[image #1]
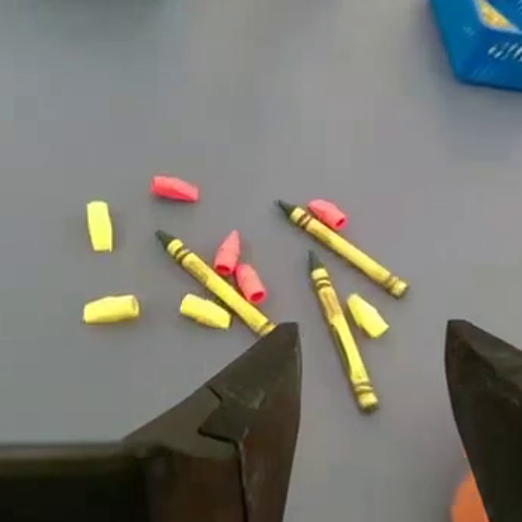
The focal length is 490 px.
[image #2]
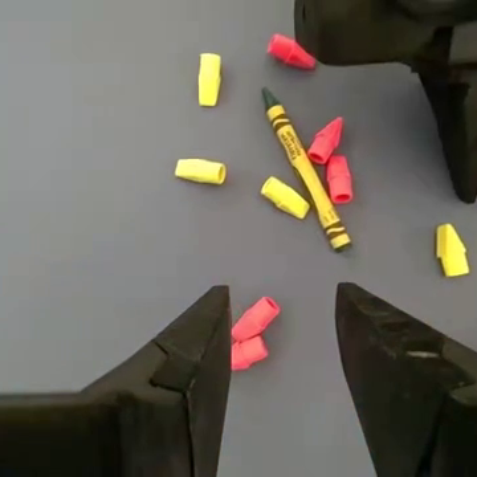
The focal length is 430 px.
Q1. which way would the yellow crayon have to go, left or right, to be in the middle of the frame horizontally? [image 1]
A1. left

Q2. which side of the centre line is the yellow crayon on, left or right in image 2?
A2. right

